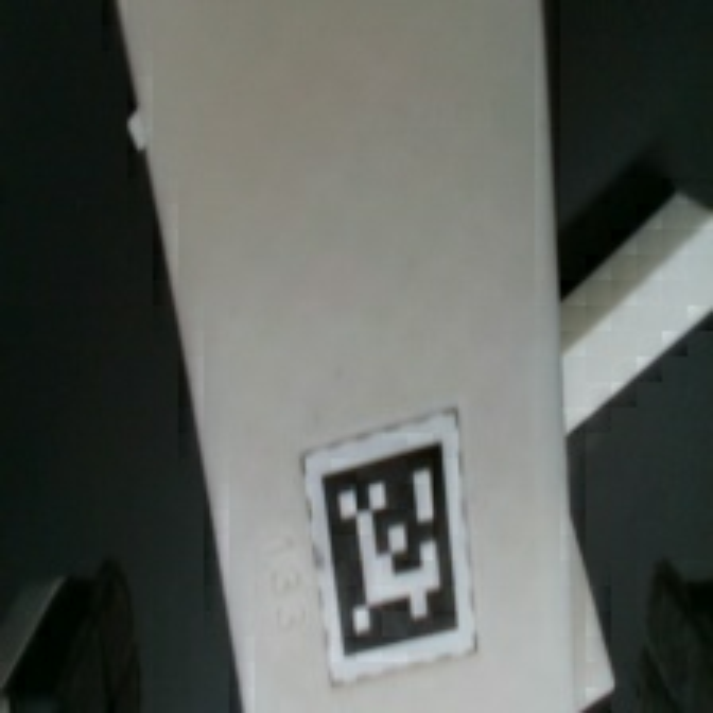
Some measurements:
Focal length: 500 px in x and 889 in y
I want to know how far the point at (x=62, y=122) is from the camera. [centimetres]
Approx. 23.8cm
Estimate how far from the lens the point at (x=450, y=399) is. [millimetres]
Approx. 77mm
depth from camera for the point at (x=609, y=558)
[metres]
Approx. 0.269m
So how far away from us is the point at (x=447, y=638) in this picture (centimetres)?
Approx. 8.3cm
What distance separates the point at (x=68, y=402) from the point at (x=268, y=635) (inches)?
Approx. 8.9in
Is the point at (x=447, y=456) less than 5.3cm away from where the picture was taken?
No
